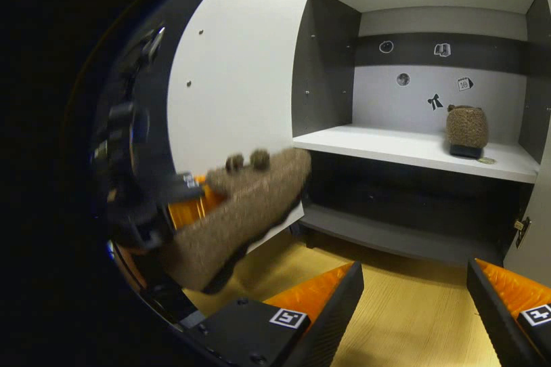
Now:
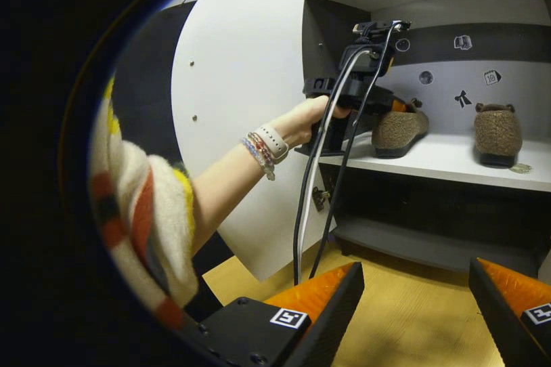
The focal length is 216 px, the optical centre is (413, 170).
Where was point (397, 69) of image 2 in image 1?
[378, 69]
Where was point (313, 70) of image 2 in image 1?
[302, 58]
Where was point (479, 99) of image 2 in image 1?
[451, 102]
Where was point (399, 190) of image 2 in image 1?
[366, 185]
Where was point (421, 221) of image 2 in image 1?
[388, 213]
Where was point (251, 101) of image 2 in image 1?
[244, 79]
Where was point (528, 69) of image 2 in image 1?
[499, 79]
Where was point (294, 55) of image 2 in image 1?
[290, 43]
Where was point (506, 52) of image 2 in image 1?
[481, 62]
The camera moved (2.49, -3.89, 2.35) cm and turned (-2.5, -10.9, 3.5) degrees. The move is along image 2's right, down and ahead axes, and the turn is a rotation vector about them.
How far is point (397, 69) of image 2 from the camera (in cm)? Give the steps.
Same point in image 1: (378, 69)
Lens distortion: too large to triangulate
Estimated depth ≈ 53.2 cm
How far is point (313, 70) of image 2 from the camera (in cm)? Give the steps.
Same point in image 1: (302, 58)
Lens distortion: too large to triangulate
Estimated depth ≈ 37.3 cm
